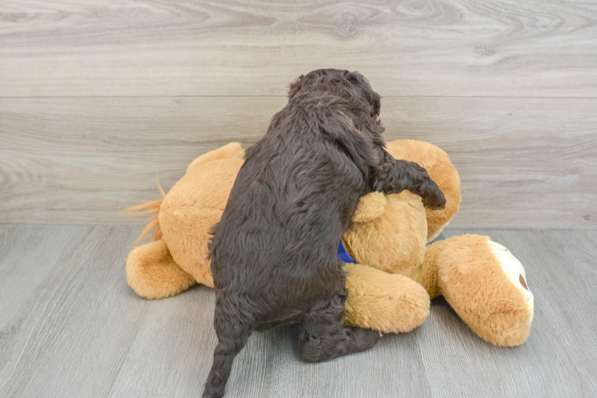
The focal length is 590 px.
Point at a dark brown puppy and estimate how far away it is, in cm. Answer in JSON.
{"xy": [303, 220], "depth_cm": 62.8}
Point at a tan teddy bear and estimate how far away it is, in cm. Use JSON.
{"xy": [367, 244], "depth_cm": 71.9}
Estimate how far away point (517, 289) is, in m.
0.68
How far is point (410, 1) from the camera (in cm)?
80.5
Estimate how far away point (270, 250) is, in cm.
63.0
